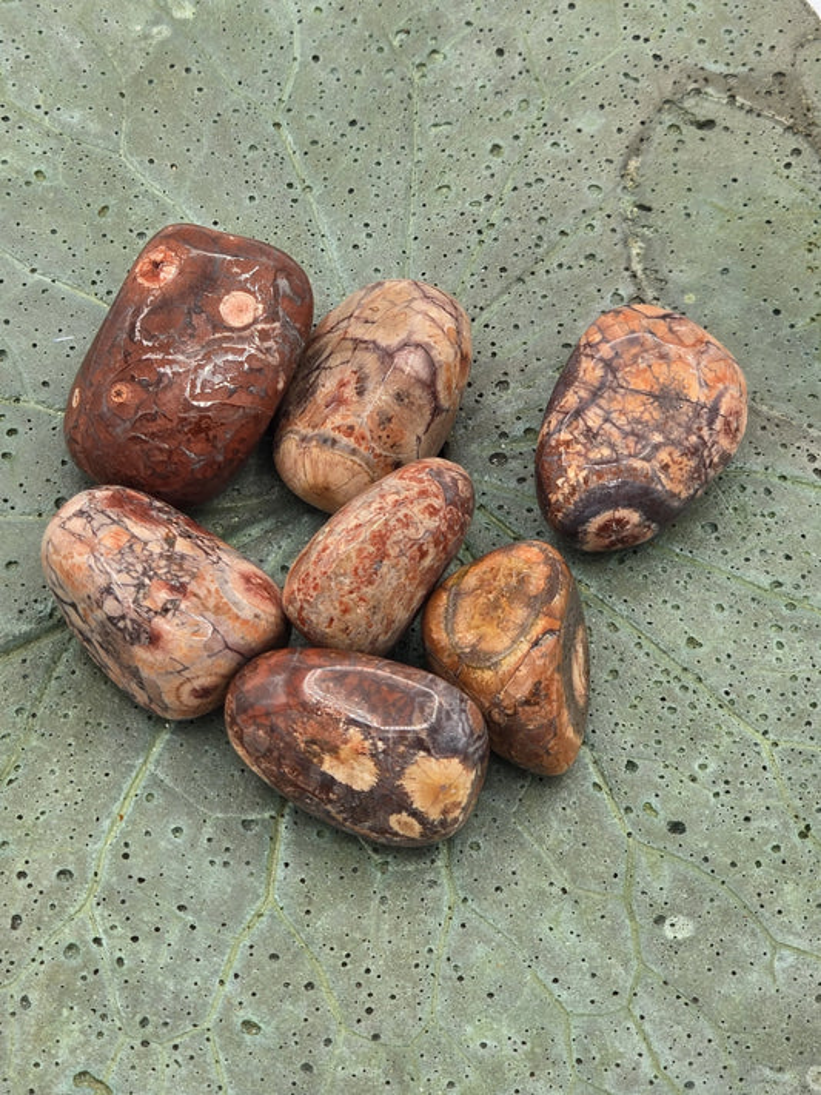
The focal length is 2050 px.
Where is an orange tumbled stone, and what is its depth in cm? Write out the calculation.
Pixel: (635, 425)
Edge pixels: (573, 542), (693, 324)
Apparent size = sqrt((693 - 573)**2 + (542 - 324)**2) = 249 px
Real size ~ 2.6 cm
Depth = focal length * real size / apparent size = 2050 * 2.6 / 249 = 21.4 cm
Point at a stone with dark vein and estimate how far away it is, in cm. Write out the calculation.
Pixel: (361, 743)
Edge pixels: (228, 690), (481, 786)
Apparent size = sqrt((481 - 228)**2 + (786 - 690)**2) = 271 px
Real size ~ 2.6 cm
Depth = focal length * real size / apparent size = 2050 * 2.6 / 271 = 19.7 cm
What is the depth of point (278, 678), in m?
0.201
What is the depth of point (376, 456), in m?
0.213
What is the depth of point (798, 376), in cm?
22.8
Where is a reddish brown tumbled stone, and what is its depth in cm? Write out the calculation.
Pixel: (188, 364)
Edge pixels: (117, 481), (259, 244)
Apparent size = sqrt((259 - 117)**2 + (481 - 244)**2) = 276 px
Real size ~ 2.9 cm
Depth = focal length * real size / apparent size = 2050 * 2.9 / 276 = 21.5 cm
